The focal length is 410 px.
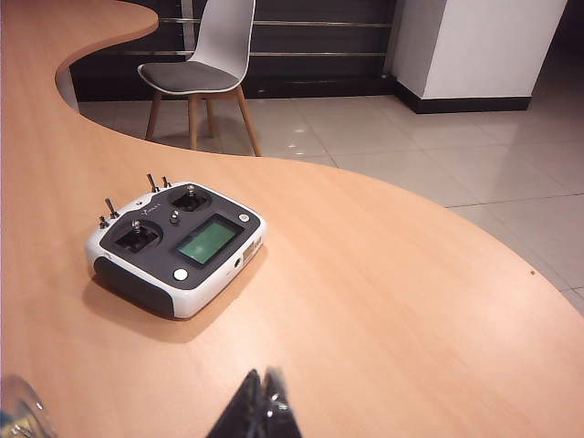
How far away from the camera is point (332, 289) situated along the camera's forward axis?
1.598ft

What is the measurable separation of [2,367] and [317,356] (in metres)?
0.29

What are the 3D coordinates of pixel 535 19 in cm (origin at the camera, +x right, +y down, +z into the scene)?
(167.2, -139.3, 292.0)

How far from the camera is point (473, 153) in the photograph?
264.1 centimetres

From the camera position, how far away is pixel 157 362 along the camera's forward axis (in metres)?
0.39

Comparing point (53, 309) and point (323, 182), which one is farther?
point (323, 182)

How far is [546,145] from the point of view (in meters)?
2.81

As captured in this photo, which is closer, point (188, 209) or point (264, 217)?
point (188, 209)

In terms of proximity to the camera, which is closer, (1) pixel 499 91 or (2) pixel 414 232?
(2) pixel 414 232

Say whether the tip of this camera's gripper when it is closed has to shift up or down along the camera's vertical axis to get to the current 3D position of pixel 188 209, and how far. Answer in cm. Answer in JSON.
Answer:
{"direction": "up", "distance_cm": 4.7}

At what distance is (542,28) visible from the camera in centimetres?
297.9

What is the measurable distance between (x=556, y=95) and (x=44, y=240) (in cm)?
428.1

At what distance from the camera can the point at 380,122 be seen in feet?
9.67

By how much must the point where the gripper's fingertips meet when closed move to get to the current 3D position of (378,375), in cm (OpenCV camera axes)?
(8.6, 11.4, 30.4)

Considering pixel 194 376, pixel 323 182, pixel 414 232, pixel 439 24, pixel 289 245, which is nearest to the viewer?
pixel 194 376

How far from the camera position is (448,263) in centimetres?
54.1

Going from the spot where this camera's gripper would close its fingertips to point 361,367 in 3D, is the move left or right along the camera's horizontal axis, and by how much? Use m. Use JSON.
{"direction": "right", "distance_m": 0.072}

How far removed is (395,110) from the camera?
10.336 ft

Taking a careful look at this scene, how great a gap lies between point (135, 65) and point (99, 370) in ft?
9.51

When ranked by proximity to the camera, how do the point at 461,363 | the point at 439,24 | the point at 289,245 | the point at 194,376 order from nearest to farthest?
the point at 194,376 < the point at 461,363 < the point at 289,245 < the point at 439,24

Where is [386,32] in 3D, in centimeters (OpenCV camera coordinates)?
(69.8, -145.2, 326.7)

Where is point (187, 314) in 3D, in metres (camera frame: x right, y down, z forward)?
(-0.112, 0.099, 0.425)

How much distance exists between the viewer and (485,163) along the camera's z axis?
2.53 metres

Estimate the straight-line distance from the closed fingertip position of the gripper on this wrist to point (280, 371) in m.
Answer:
0.32

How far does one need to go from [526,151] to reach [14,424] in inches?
118.26

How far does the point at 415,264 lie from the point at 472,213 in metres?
1.70

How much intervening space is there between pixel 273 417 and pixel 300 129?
2.76 m
